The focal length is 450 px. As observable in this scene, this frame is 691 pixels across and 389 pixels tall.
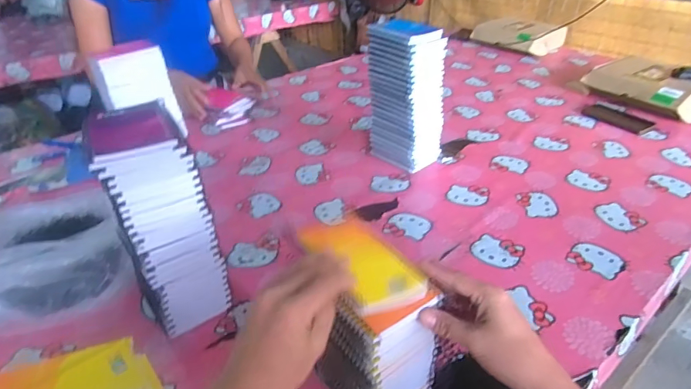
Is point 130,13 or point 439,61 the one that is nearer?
point 439,61

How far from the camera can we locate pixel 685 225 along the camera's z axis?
76.2 centimetres

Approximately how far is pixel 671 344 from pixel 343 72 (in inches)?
59.69

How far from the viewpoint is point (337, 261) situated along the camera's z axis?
1.372ft

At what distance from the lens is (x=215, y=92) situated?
48.81 inches

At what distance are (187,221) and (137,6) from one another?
99.8 centimetres

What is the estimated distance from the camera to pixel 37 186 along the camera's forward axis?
3.209 feet

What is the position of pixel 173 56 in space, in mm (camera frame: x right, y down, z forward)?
(-525, -422, 1381)

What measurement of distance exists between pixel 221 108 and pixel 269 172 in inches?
12.78

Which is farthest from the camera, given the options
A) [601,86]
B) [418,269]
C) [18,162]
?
[601,86]

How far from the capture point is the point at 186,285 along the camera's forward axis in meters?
0.606

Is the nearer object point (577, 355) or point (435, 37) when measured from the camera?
point (577, 355)

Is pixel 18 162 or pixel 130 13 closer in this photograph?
pixel 18 162

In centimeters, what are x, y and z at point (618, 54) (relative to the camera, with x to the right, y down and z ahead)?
(106.2, -54.6, 167.4)

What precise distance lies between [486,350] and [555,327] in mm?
273

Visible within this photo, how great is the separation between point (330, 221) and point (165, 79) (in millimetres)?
584

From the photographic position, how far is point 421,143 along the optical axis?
944 mm

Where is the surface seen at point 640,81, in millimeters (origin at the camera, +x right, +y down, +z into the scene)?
(823, -315, 1199)

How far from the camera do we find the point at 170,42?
1.360m

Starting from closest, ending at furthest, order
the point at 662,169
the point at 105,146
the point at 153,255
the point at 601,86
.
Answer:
1. the point at 105,146
2. the point at 153,255
3. the point at 662,169
4. the point at 601,86

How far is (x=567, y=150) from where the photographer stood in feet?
3.361

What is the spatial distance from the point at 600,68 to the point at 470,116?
1.458 ft

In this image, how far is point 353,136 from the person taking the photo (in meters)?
1.140
